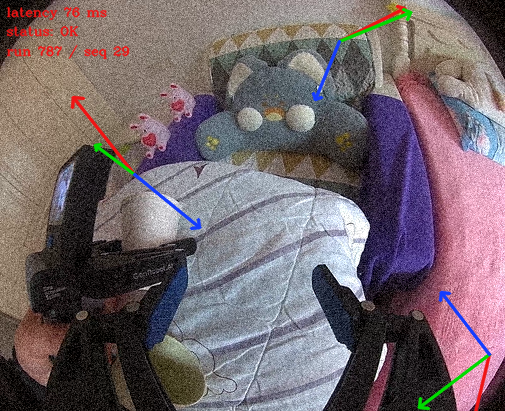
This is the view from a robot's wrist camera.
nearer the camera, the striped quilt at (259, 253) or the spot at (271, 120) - the striped quilt at (259, 253)
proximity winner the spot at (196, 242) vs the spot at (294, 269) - the spot at (294, 269)
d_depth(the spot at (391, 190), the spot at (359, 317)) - 0.242 metres
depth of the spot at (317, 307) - 0.149 metres
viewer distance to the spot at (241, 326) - 0.160 metres
